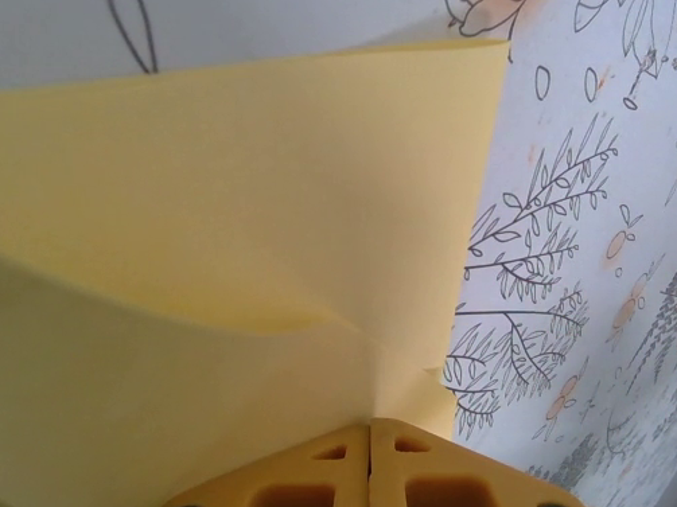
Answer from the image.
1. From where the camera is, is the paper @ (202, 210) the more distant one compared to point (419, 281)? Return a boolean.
false
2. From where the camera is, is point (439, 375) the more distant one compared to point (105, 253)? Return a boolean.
true
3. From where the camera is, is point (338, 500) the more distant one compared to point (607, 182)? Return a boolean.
false
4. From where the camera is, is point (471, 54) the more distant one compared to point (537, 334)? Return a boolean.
false
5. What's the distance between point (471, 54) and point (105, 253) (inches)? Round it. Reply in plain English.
I'd say 2 inches.
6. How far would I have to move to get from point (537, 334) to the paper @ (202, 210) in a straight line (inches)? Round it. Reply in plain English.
Close to 4 inches.
